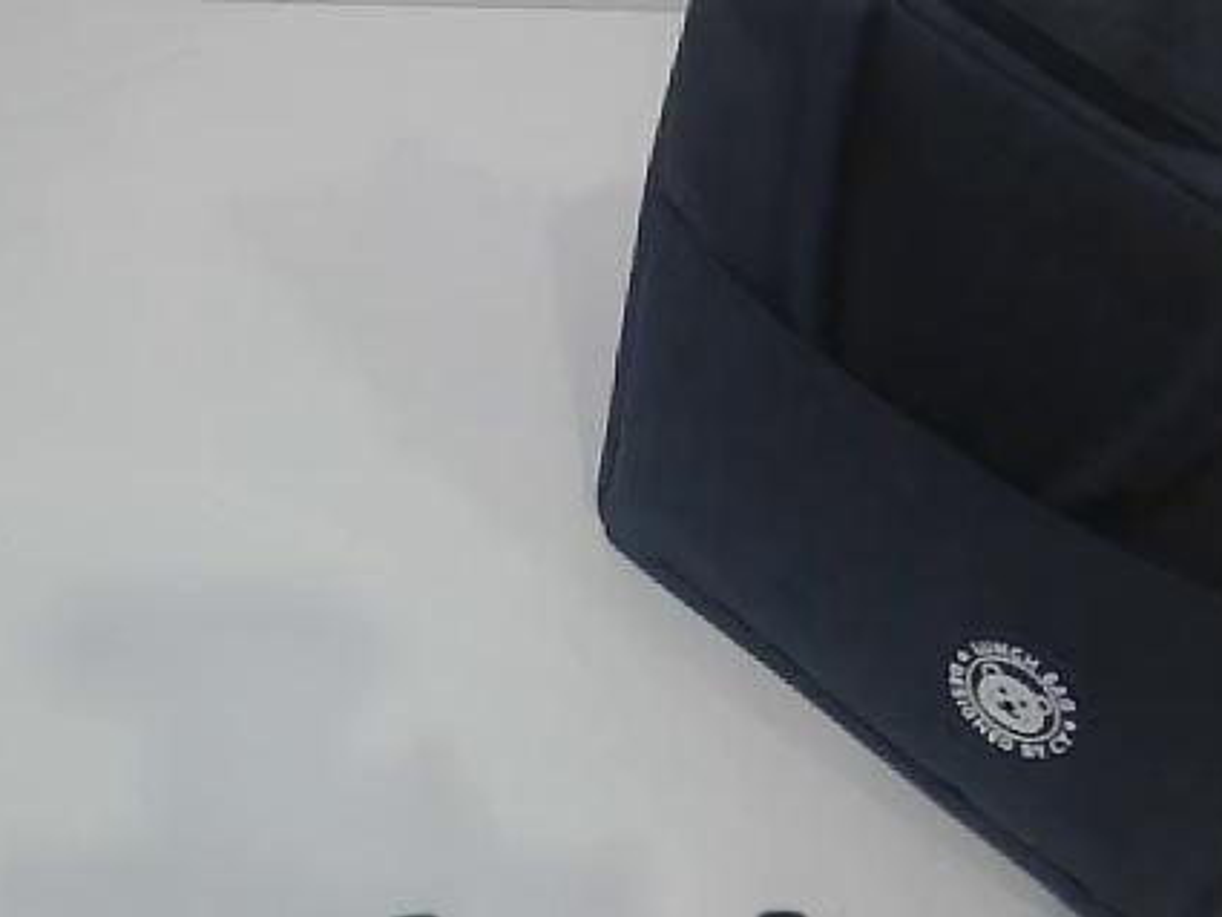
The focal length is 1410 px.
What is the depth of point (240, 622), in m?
0.40
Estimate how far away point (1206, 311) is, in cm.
24.7
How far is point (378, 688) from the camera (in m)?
0.39
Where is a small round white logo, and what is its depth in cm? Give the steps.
Position in the image: (1013, 702)
Opposite edges: (959, 655), (1071, 749)
Size in the image = √((1071 - 959)² + (749 - 655)²) = 146 px
True size ≈ 3.3 cm
Distance = focal length × true size / size in the image = 1410 × 3.3 / 146 = 31.9 cm
